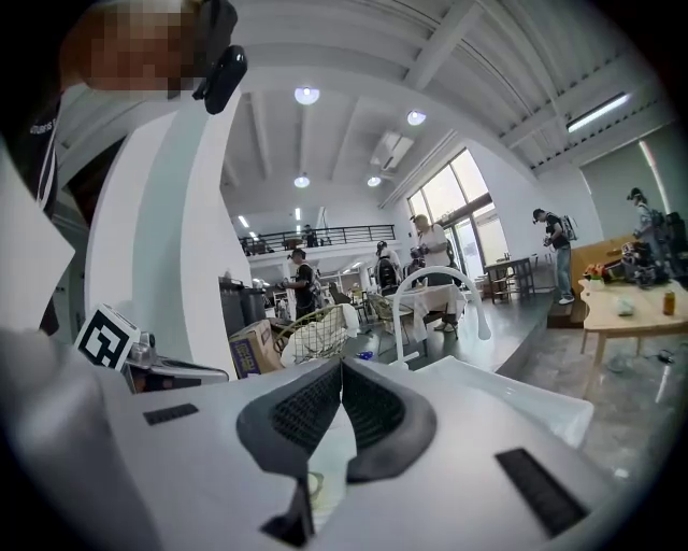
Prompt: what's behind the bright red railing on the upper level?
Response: the railing up there is actually black, not red, and there seem to be some people near it.

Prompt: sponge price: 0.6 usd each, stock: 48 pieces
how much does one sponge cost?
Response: 0.6 usd each

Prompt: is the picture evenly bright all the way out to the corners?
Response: no, the corners fade to black around the round fisheye view.

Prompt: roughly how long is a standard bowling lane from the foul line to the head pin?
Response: about 18 metres (60 feet)

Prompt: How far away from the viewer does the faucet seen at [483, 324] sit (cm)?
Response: 27 cm

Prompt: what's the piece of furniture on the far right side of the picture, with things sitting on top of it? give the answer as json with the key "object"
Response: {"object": "wooden table"}

